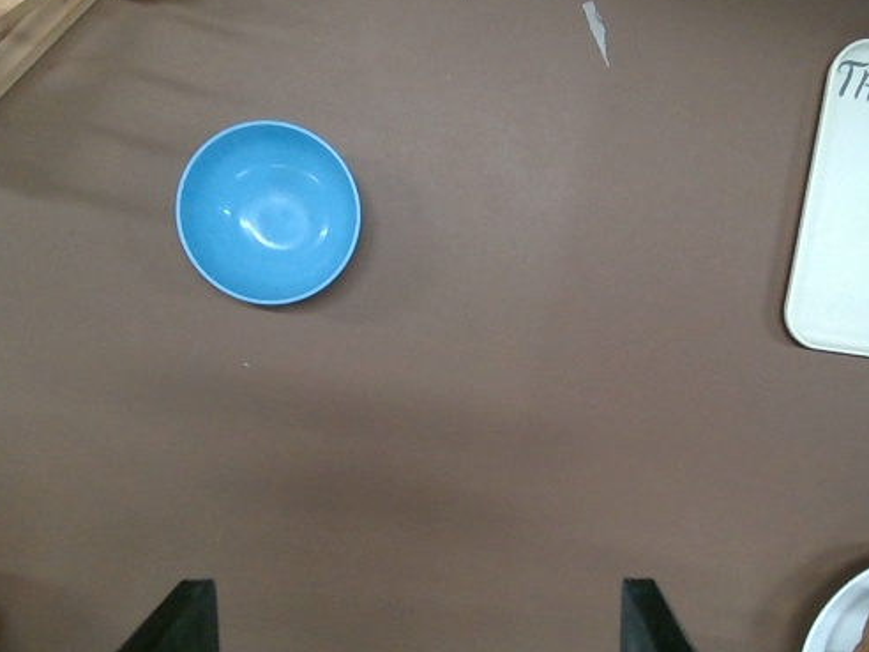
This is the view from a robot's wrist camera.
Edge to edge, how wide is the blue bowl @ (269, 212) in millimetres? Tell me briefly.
The blue bowl @ (269, 212) has a width of 135 mm.
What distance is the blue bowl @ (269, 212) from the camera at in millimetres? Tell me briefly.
The blue bowl @ (269, 212) appears at a camera distance of 540 mm.
